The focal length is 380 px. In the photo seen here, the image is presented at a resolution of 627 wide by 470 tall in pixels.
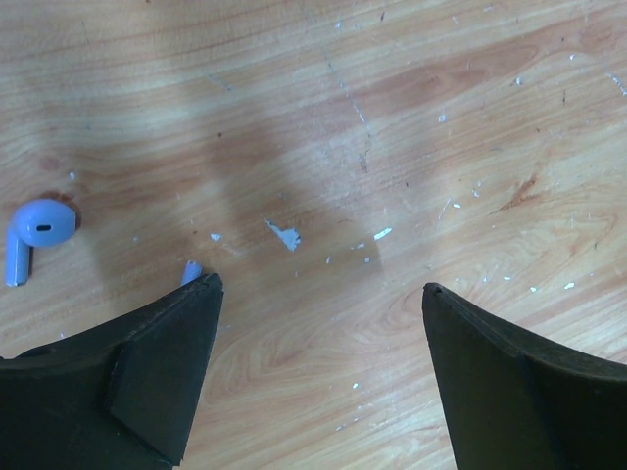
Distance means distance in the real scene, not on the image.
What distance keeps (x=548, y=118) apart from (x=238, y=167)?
0.14m

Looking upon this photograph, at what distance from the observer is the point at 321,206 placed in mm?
155

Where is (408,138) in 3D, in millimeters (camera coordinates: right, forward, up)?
(36, 157, 41)

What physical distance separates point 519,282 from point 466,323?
12.1 centimetres

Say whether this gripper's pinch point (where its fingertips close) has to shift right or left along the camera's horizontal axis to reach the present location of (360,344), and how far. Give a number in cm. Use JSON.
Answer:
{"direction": "right", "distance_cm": 2.0}

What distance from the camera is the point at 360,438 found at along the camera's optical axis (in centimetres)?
20.2

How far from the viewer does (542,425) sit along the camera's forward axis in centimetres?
6.6

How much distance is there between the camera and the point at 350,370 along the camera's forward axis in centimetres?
18.6

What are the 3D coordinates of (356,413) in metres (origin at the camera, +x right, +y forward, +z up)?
(0.019, 0.195, -0.090)

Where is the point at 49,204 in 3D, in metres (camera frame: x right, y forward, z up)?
(-0.086, 0.120, 0.011)

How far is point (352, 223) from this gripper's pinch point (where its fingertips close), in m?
0.03

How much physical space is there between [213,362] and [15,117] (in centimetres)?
11.2

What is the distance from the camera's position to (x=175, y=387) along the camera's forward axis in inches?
4.23

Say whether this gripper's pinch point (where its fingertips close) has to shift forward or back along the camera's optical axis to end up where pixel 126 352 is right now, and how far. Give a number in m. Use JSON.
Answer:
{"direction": "back", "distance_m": 0.069}

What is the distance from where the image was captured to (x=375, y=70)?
14.5 centimetres

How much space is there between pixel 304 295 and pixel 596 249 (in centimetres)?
16.9

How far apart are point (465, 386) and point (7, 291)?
151 mm

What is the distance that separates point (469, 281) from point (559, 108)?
9.1 cm

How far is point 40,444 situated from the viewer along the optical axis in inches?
2.39

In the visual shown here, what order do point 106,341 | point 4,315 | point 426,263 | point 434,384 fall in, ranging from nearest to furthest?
1. point 106,341
2. point 4,315
3. point 426,263
4. point 434,384

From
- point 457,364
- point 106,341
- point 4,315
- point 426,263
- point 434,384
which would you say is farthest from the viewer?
point 434,384

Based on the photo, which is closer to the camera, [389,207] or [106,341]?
[106,341]

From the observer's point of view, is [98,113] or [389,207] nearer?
[98,113]

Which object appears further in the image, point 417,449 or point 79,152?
point 417,449

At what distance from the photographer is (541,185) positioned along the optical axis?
0.19 m

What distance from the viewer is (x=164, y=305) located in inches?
4.26

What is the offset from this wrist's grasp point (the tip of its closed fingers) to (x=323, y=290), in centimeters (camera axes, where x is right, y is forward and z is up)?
(0.3, 1.8, -0.4)
